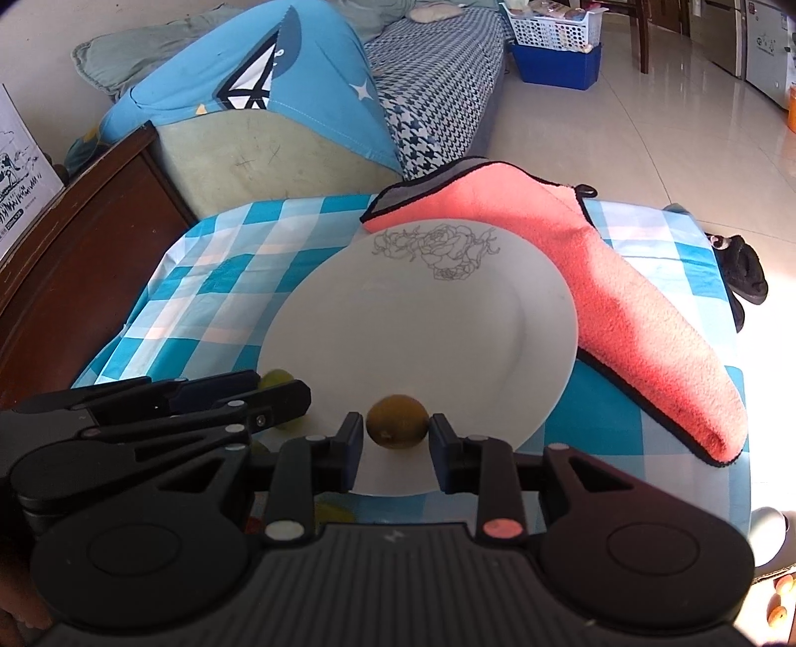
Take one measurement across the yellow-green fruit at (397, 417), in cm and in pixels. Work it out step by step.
True size ~ 2.2 cm
Edges: (397, 394), (397, 448)
Apparent size = 448 - 394 = 54 px
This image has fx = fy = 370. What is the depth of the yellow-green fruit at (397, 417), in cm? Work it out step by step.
Distance = focal length * true size / apparent size = 370 * 2.2 / 54 = 15.1 cm
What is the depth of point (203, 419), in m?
0.12
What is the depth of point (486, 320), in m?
0.22
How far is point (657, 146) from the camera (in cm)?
83.6
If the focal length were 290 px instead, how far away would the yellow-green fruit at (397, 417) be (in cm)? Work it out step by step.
Distance = focal length * true size / apparent size = 290 * 2.2 / 54 = 11.8 cm
